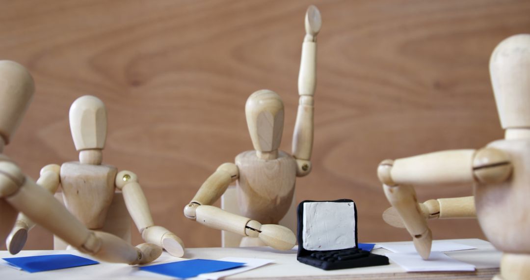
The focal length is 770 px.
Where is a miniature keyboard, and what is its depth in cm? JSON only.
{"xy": [343, 259], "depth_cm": 52.6}
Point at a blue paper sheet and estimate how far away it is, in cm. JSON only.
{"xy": [49, 262], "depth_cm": 55.4}
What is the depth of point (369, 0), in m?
0.944
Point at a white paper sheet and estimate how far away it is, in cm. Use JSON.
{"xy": [433, 247], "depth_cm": 60.9}
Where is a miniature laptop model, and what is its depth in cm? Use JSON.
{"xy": [331, 237], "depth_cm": 56.3}
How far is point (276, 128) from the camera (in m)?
0.642
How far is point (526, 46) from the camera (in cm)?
47.0
